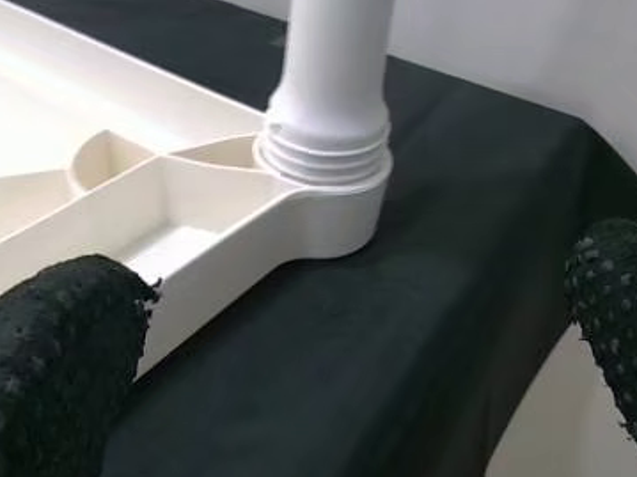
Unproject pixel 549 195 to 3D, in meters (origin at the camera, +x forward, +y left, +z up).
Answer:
(0.397, -0.126, 0.024)

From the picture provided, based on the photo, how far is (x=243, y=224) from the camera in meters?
0.277

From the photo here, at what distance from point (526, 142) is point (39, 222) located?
0.276 metres

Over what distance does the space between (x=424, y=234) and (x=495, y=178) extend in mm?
72

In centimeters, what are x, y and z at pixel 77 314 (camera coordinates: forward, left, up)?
(8.1, 2.7, -0.8)

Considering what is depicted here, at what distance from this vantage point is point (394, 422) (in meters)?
0.261

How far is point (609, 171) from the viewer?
44.8 cm

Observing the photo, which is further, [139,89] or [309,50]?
[139,89]

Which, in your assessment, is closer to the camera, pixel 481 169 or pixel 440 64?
pixel 481 169

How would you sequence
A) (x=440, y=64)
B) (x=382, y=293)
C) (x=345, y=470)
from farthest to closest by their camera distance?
(x=440, y=64)
(x=382, y=293)
(x=345, y=470)

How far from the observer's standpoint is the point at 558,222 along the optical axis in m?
0.403

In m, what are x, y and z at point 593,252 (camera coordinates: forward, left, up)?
(0.097, -0.037, -0.002)

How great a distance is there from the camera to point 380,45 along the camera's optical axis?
0.285 meters

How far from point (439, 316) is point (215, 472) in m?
0.115

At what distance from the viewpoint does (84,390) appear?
0.261 ft

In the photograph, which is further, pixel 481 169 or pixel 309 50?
pixel 481 169

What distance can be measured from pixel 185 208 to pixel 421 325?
0.112 m

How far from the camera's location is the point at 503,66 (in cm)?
45.9

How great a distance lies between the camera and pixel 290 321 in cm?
28.7

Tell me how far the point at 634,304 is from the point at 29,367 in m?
0.067

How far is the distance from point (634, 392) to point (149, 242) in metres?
0.248

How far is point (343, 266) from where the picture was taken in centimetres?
31.7

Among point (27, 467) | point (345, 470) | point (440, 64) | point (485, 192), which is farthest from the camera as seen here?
point (440, 64)
